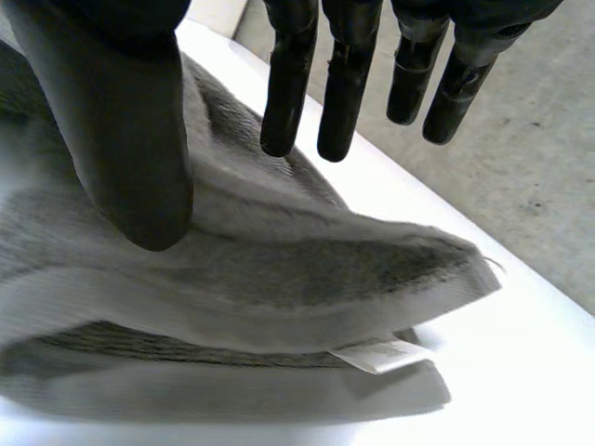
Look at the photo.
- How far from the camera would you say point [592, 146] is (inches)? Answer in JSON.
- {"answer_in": 19.3}
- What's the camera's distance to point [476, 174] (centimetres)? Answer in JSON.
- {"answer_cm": 58.7}
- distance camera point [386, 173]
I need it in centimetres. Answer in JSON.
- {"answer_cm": 59.4}
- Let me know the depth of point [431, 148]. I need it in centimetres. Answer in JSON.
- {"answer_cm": 63.0}
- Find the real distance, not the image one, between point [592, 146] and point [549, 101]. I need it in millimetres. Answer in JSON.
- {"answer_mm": 84}
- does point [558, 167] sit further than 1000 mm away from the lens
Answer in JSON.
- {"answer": false}
